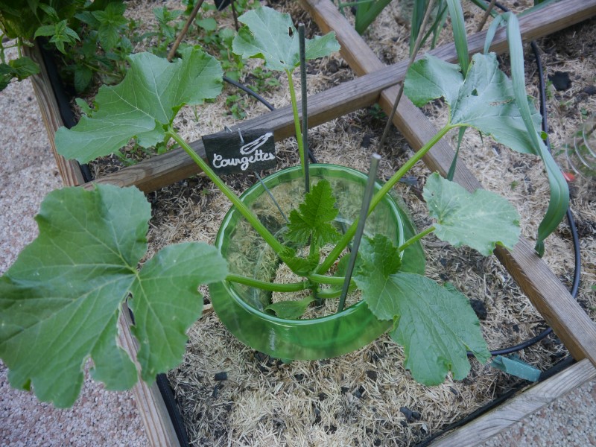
Estimate, in the real 3D scene, the distance from the green stem near (379, 198) to the narrow strap-shaped leaf near (539, 145).
A. 55 millimetres
B. 113 millimetres
C. 233 millimetres
D. 26 millimetres
Answer:
C
Tell me if the green bowl rim is wider than 150 millimetres.
A. Yes
B. No
Answer:
A
Quick one: depth of the green stem near (379, 198)?
A. 1386 millimetres
B. 922 millimetres
Answer:
B
